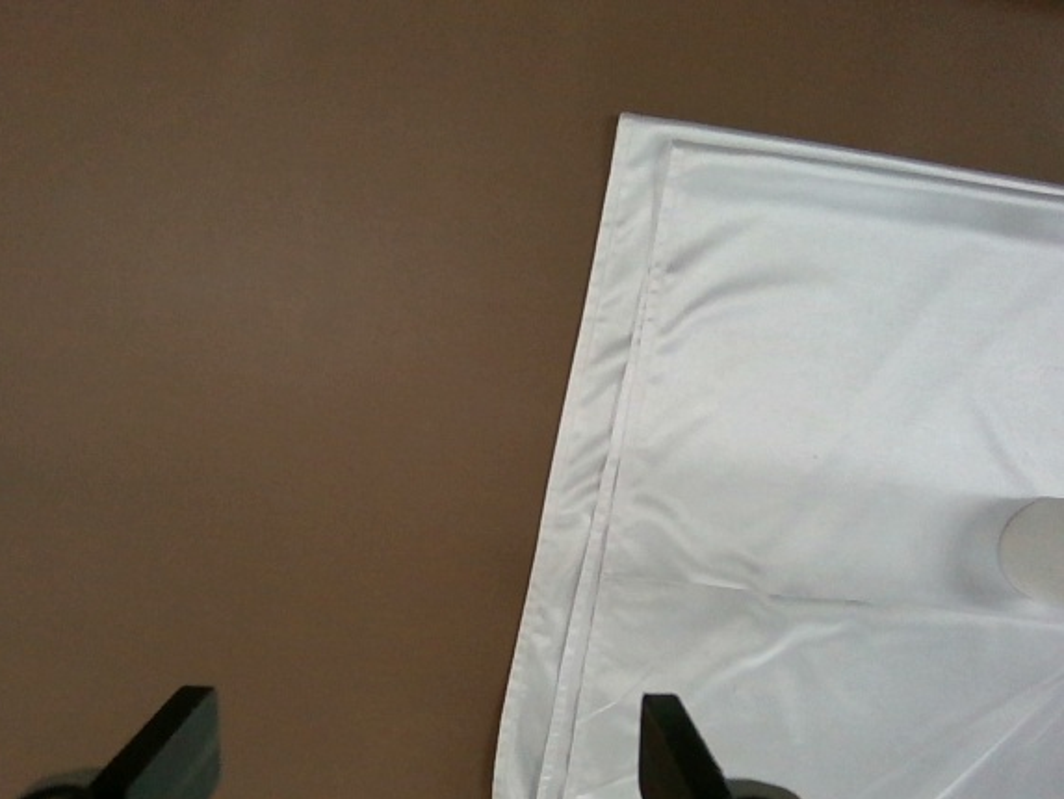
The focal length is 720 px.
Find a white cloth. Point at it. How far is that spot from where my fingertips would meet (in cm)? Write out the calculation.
Where the fingertips would meet: at (430, 726), depth ≈ 16.4 cm
White cloth: at (814, 419), depth ≈ 59.5 cm
Forward = object depth − fingertip depth = 59.5 − 16.4 = 43.1 cm
Right of the fingertips ≈ 29.2 cm
Down from the fingertips ≈ -9.1 cm
Straight-line distance = √(forward² + right² + down²) = √(43.1² + 29.2² + (-9.1)²) = 52.8 cm
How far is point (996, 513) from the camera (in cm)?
60.2
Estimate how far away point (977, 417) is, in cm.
59.2
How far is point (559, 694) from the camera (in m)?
0.63
